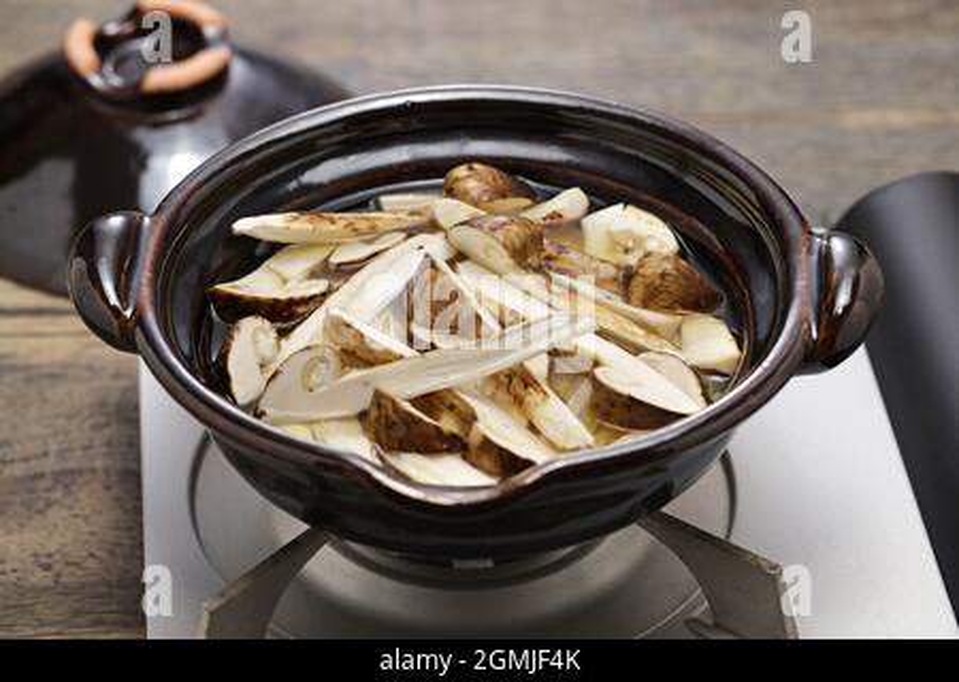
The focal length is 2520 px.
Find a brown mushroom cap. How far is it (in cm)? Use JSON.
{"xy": [408, 427], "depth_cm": 88.7}
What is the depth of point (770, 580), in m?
0.915
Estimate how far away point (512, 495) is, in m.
0.828
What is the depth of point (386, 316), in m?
0.945
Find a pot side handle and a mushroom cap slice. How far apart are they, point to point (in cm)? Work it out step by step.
Pot side handle: pixel (840, 299), depth: about 89.9 cm
Mushroom cap slice: pixel (327, 224), depth: about 98.0 cm
Difference in the image plane: about 19.1 cm
Depth difference = 98.0 - 89.9 = 8.1 cm
Straight-line distance = sqrt(difference in the image plane^2 + depth difference^2) = sqrt(19.1^2 + 8.1^2) = 20.7 cm
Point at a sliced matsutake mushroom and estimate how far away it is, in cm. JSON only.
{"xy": [414, 371], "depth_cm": 90.2}
